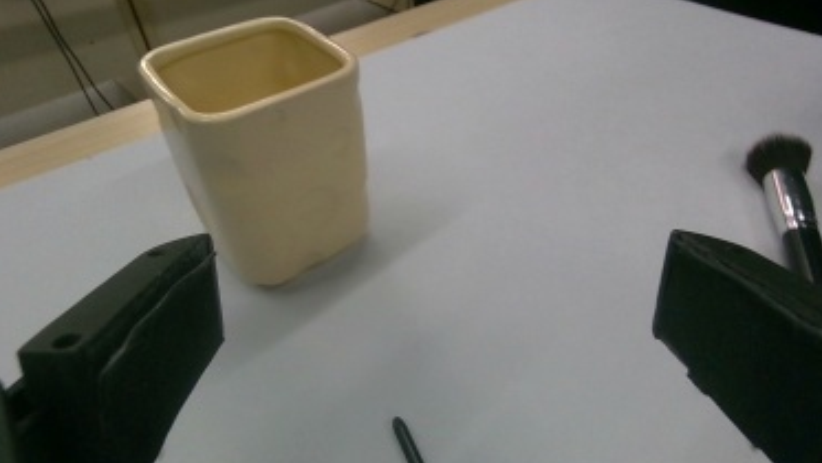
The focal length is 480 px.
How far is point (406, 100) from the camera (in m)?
0.393
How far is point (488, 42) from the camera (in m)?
0.466
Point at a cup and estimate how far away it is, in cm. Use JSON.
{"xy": [252, 84], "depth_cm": 25.8}
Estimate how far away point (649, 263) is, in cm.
26.5
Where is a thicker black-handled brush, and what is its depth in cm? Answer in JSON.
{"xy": [781, 155], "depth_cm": 29.5}
